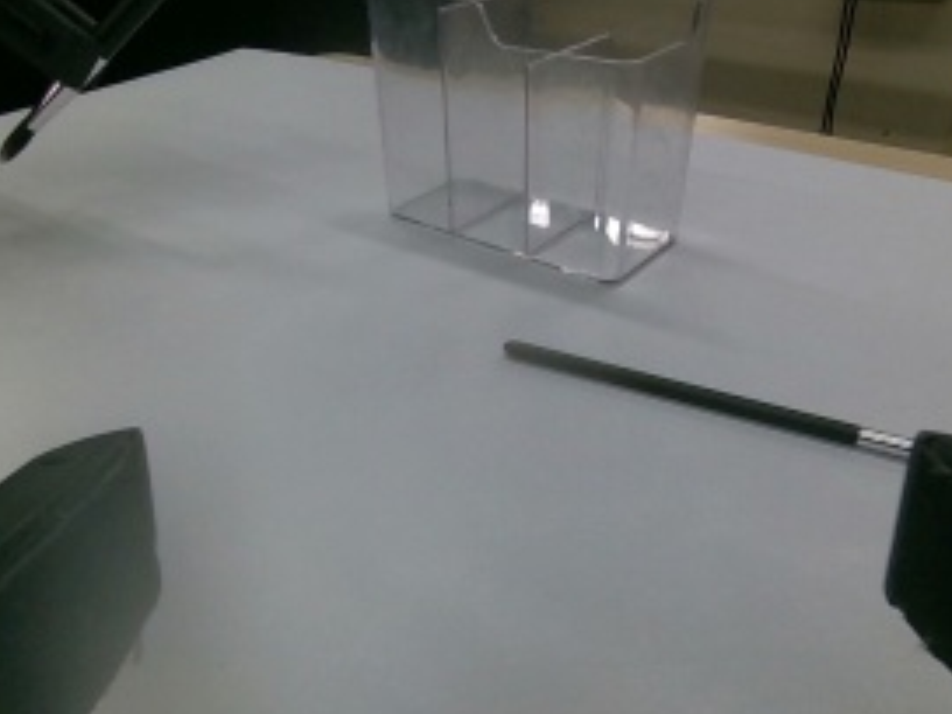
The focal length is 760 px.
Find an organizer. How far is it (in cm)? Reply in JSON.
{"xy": [537, 110], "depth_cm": 28.2}
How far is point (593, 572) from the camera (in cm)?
19.0
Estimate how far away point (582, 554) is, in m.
0.195
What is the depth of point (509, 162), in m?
0.303
